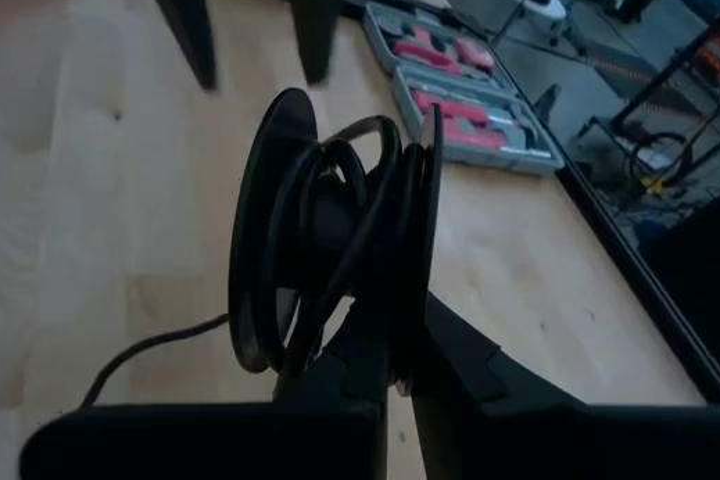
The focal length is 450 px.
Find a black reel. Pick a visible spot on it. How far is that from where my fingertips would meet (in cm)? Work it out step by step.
Where the fingertips would meet: pixel (398, 310), depth ≈ 10.9 cm
Black reel: pixel (333, 232), depth ≈ 10.4 cm
Ahead = object depth − fingertip depth = 10.4 − 10.9 = -0.5 cm
Right of the fingertips ≈ -1.5 cm
Down from the fingertips ≈ -1.9 cm
Straight-line distance = √(ahead² + right² + down²) = √((-0.5)² + (-1.5)² + (-1.9)²) = 2.5 cm
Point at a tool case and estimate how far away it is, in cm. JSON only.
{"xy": [411, 40], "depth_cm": 55.3}
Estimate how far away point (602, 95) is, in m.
3.291
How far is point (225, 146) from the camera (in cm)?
34.5
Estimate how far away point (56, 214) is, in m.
0.256
